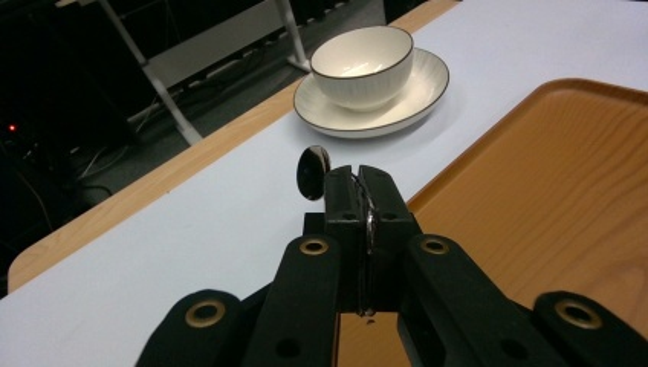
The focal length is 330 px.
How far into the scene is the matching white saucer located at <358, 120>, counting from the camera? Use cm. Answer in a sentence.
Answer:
The estimated depth of the matching white saucer located at <358, 120> from the camera is 38.6 cm.
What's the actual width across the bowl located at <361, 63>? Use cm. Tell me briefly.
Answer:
Width-wise, the bowl located at <361, 63> comes in at 11.0 cm.
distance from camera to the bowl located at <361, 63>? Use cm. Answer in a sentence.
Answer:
The range from the camera to the bowl located at <361, 63> is 41.0 cm.
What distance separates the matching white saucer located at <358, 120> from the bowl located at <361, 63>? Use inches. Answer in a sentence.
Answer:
The matching white saucer located at <358, 120> and the bowl located at <361, 63> sit about 3.1 in from each other.
